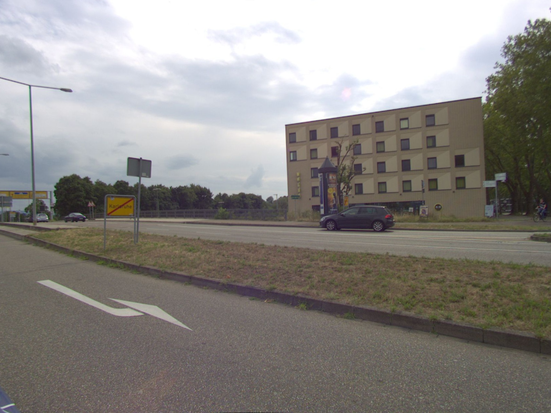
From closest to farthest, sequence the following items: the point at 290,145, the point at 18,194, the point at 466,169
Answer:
the point at 466,169 < the point at 290,145 < the point at 18,194

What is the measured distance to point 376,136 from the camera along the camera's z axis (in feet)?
160

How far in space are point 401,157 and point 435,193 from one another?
631 centimetres

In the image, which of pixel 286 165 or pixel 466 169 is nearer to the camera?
pixel 466 169

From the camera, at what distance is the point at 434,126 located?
152ft

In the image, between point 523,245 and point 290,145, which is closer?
point 523,245

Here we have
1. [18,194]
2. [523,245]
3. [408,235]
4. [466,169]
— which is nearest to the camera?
[523,245]

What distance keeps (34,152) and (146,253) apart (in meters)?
20.4

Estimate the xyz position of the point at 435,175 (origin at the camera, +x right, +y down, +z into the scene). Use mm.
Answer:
(20709, -3936, 46310)

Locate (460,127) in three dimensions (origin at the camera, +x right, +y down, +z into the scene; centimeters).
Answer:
(2337, -969, 4528)

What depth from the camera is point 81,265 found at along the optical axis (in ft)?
30.1

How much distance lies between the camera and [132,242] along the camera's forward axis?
38.3ft

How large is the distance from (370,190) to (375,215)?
3079cm

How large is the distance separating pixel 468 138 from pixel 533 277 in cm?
4532

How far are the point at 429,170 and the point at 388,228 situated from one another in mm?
30903

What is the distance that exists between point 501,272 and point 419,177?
145 feet

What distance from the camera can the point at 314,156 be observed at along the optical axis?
5211 centimetres

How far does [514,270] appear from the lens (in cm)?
596

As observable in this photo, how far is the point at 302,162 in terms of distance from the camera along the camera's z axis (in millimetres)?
52248

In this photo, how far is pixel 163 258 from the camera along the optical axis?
28.9ft

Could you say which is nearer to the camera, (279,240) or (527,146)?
(279,240)

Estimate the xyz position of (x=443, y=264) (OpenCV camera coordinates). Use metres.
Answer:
(3.05, 1.03, 6.49)

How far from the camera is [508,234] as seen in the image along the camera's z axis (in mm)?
17065
